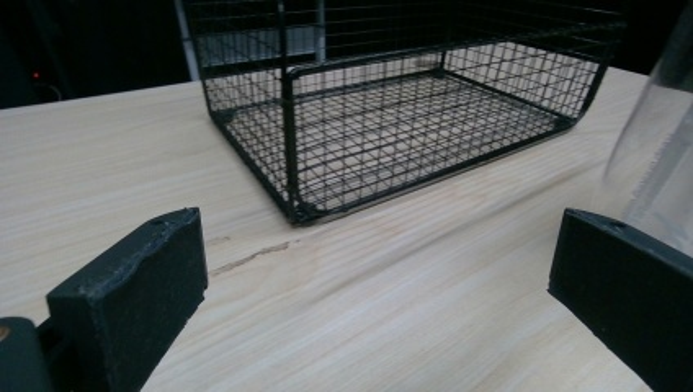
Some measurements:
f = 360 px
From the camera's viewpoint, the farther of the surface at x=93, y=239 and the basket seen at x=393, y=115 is the basket seen at x=393, y=115.
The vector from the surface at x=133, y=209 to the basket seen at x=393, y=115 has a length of 256 mm.
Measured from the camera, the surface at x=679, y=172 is 141 mm away.
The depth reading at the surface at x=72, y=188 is 269 mm.
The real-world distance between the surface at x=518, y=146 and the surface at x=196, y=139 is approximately 299 mm.
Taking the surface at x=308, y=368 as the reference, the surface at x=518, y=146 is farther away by 165 mm.
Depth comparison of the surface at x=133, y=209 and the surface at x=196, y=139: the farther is the surface at x=196, y=139.
